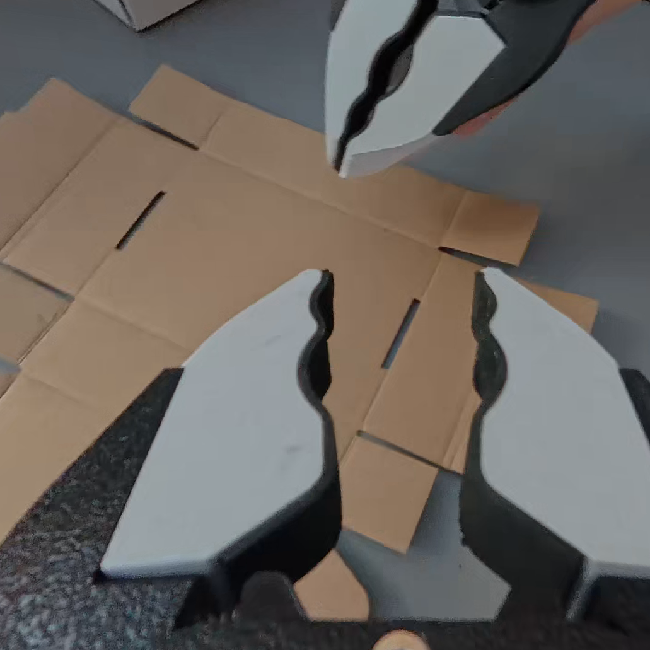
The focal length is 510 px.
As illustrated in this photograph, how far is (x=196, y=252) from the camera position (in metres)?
0.274

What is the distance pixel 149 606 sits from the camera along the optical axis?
0.062 metres

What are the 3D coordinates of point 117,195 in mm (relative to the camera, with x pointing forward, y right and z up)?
(291, -107, 69)

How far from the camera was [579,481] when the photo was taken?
2.64 inches

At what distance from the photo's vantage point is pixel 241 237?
0.904 feet

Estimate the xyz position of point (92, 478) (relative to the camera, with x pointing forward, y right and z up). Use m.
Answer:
(0.078, -0.032, -0.022)

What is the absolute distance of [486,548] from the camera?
7.2 cm

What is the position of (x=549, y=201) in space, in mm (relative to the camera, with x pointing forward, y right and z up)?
(270, 128, 70)

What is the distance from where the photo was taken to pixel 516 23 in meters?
0.161

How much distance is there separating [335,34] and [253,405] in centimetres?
17.4

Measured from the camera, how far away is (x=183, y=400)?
0.090m

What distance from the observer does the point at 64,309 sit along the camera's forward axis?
267 mm

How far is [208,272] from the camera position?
26.9 cm
